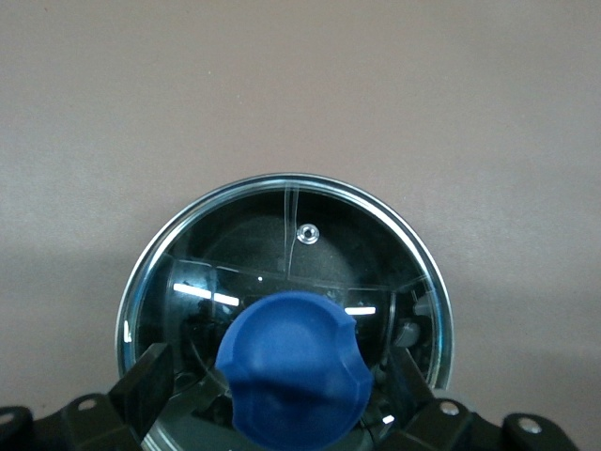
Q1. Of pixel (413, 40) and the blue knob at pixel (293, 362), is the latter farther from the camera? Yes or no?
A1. no

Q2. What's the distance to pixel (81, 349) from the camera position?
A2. 25.8 cm

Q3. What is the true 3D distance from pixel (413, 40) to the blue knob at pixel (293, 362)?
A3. 26.9 cm

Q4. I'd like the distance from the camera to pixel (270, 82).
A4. 27.9 cm

